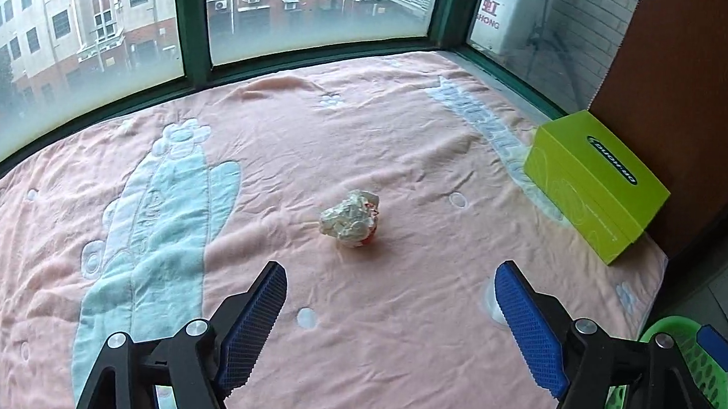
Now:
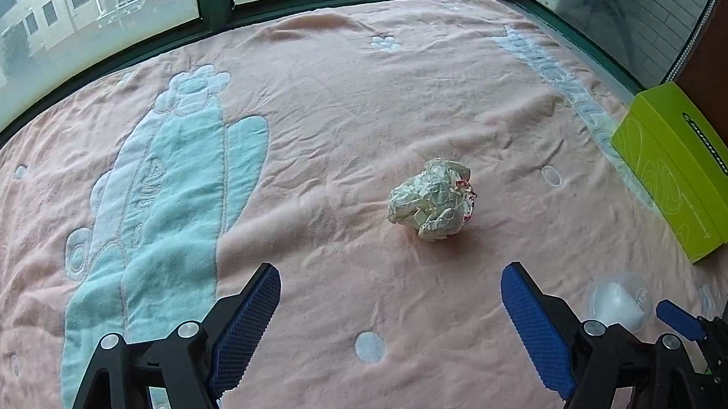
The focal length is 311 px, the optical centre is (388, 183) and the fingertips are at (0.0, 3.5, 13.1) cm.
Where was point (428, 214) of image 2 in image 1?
[344, 226]
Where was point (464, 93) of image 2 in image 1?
[390, 140]
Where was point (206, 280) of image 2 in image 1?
[196, 274]
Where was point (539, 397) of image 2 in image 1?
[439, 362]
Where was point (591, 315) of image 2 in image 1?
[487, 303]
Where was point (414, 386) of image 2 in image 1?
[337, 346]
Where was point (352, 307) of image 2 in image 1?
[295, 291]
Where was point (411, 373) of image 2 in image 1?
[334, 336]
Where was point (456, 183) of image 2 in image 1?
[364, 205]
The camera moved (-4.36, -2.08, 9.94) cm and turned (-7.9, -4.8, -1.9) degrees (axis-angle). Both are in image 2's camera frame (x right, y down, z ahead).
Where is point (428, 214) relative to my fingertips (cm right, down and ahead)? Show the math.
In image 1: (344, 226)
Lens distortion: small
Without the rotation = (344, 226) rotated by (7.9, 4.8, 1.9) degrees = (370, 182)
Shift in x = 370 - 428 = -58 px
Pixels from centre = 370 - 388 = -18 px
Depth = (focal length * move right - pixels from centre * move ahead) / shift = (311 * (-4.36) - (-18) * 9.94) / (-58) = (-1355.96 - (-178.92)) / (-58) = -1177.04 / (-58) = 20.3 cm
Right of the camera = (x - centre x) * depth / focal length = (428 - 388) * 20.3 / 311 = 2.6 cm
Down from the camera = (y - centre y) * depth / focal length = (214 - 183) * 20.3 / 311 = 2.0 cm
From the fingertips = (right, down, depth) - fingertips = (2.6, 2.0, 20.3) - (0.0, 3.5, 13.1) = (2.6, -1.5, 7.2) cm
Would closing now pinch that exact spot? no
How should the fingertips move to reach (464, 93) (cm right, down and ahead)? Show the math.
In image 1: (390, 140)
Lens distortion: too large to triangulate
Estimated depth ~ 34.0 cm
Right of the camera ~ 8.8 cm
Down from the camera ~ -10.3 cm
From the fingertips = (right, down, depth) - fingertips = (8.8, -10.3, 34.0) - (0.0, 3.5, 13.1) = (8.8, -13.8, 20.9) cm
Would closing now pinch that exact spot? no
